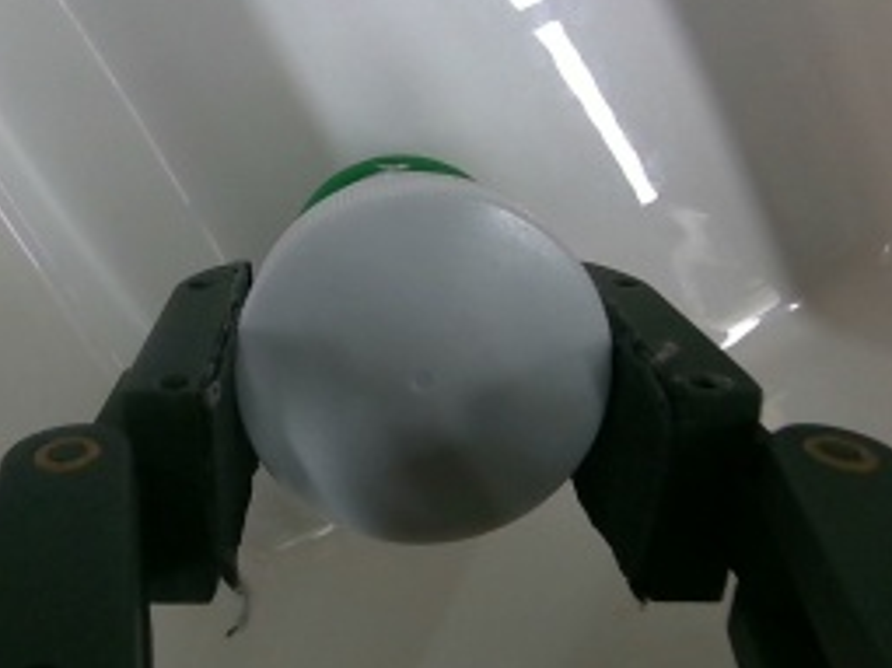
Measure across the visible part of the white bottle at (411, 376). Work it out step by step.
True size ~ 3.9 cm
Opposite edges: (321, 508), (522, 217)
Size in pixels = sqrt((522 - 321)**2 + (508 - 217)**2) = 354 px
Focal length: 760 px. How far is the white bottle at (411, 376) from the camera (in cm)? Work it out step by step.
Distance = focal length * true size / size in pixels = 760 * 3.9 / 354 = 8.4 cm
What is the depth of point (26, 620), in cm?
5.2
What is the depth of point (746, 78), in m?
0.14
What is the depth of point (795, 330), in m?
0.15
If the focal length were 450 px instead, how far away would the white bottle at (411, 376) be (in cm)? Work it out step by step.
Distance = focal length * true size / size in pixels = 450 * 3.9 / 354 = 5.0 cm
